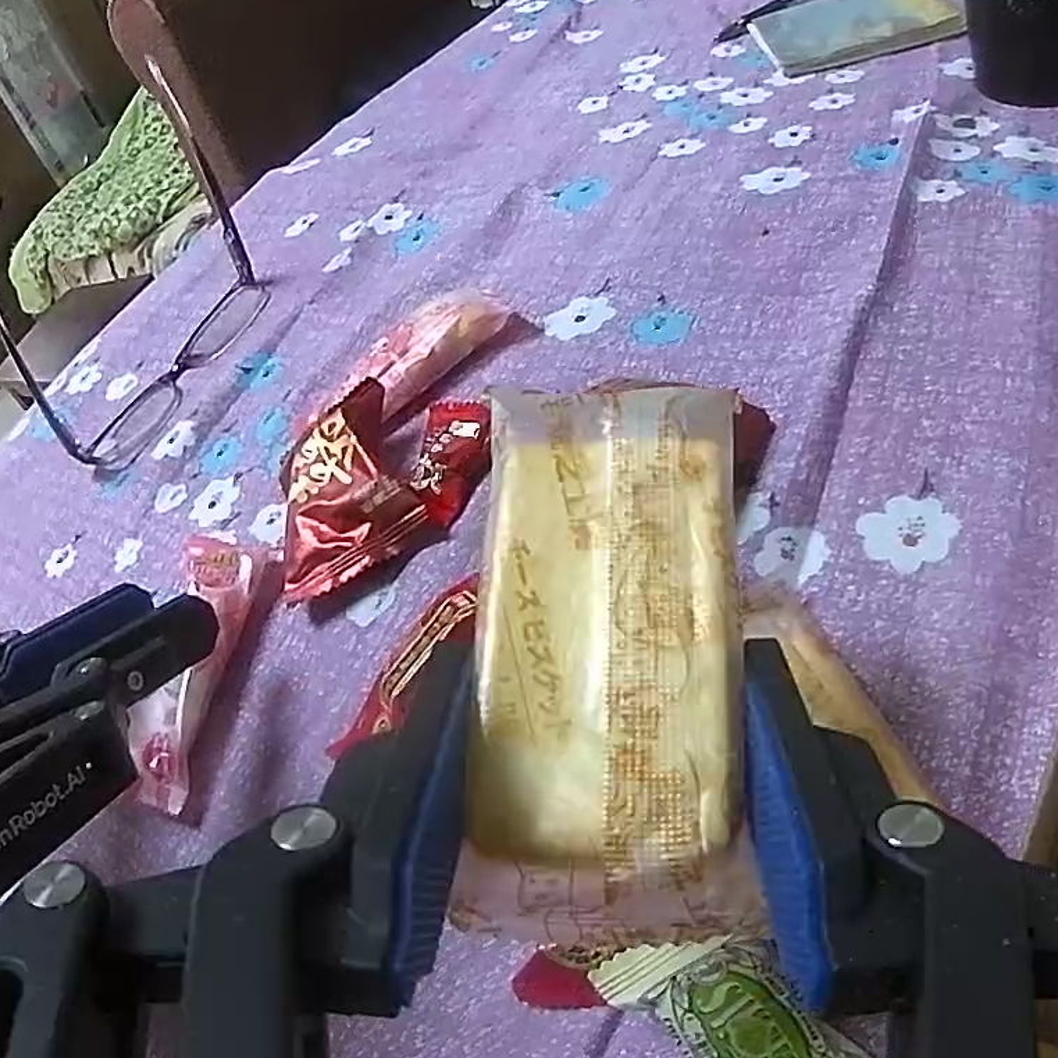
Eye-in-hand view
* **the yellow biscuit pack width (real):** 3.6 cm
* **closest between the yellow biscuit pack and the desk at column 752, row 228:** the yellow biscuit pack
